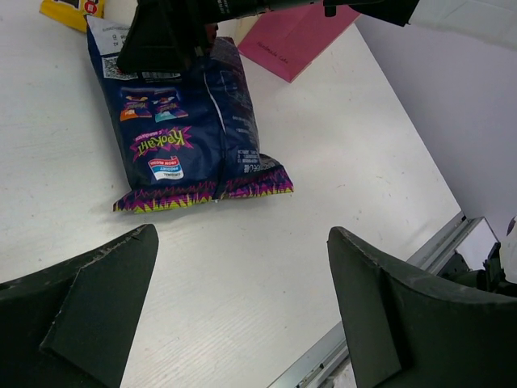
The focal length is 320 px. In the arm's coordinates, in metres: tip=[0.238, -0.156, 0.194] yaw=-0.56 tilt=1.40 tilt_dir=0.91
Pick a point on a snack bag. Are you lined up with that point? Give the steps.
Snack bag: pixel (186, 127)
Going straight down, the gripper lands at: (139, 294)
Gap right in the image ≈ 0.000 m
Gap up in the image ≈ 0.142 m
Image right, in the arm's axes = (cos(yaw), sin(yaw)) = (cos(-0.56), sin(-0.56)) = (0.847, -0.531)
Image up, in the arm's axes = (-sin(yaw), cos(yaw)) = (0.531, 0.847)
Move = gap right × image right + gap up × image up = 0.000 × (0.847, -0.531) + 0.142 × (0.531, 0.847) = (0.075, 0.120) m
New position = tip + move = (0.238, -0.156) + (0.075, 0.120) = (0.313, -0.036) m
Distance to move = √(0.075² + 0.120²) = 0.142 m
Lined up (within 0.02 m)? 0.142 ≥ 0.02, so no
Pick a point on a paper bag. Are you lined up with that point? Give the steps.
Paper bag: pixel (284, 40)
Going straight down, the gripper lands at: (139, 294)
Gap right in the image ≈ 0.126 m
Gap up in the image ≈ 0.365 m
Image right, in the arm's axes = (cos(yaw), sin(yaw)) = (cos(-0.56), sin(-0.56)) = (0.847, -0.531)
Image up, in the arm's axes = (-sin(yaw), cos(yaw)) = (0.531, 0.847)
Move = gap right × image right + gap up × image up = 0.126 × (0.847, -0.531) + 0.365 × (0.531, 0.847) = (0.301, 0.242) m
New position = tip + move = (0.238, -0.156) + (0.301, 0.242) = (0.539, 0.086) m
Distance to move = √(0.301² + 0.242²) = 0.386 m
Lined up (within 0.02 m)? 0.386 ≥ 0.02, so no
